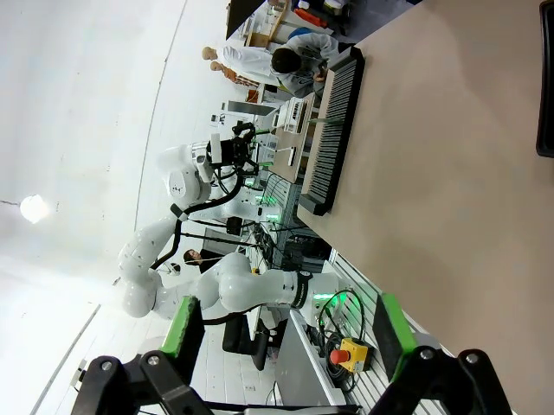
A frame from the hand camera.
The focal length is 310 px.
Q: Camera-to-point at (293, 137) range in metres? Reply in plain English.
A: It's roughly 2.16 meters from the lens.
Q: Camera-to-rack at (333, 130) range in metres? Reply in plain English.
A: It's roughly 0.87 meters from the lens.
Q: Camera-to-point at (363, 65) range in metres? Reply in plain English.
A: It's roughly 0.77 meters from the lens.
